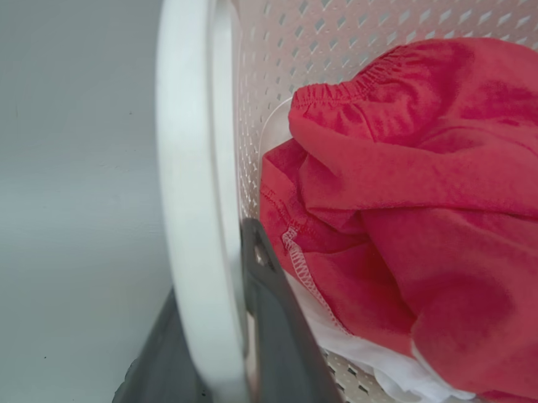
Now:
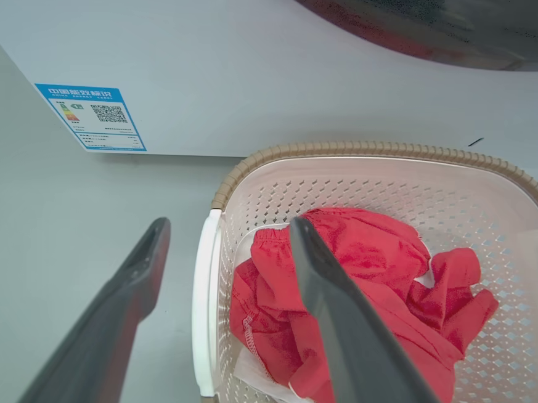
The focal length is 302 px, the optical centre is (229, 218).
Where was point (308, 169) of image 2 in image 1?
out of view
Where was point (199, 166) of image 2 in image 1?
out of view
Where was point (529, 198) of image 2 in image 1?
out of view
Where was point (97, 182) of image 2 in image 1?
out of view
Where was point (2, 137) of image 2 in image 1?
out of view
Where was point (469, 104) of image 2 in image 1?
out of view
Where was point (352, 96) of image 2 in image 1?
out of view
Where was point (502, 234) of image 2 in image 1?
out of view
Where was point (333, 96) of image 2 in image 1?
out of view
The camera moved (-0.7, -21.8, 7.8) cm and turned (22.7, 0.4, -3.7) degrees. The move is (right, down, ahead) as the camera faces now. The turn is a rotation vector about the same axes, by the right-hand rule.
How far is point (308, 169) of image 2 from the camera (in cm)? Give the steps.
Same point in image 1: out of view, so can't triangulate
Depth by eye ~ 25.9 cm
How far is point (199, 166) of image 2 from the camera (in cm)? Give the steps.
Same point in image 1: out of view, so can't triangulate
Depth by eye ~ 41.1 cm
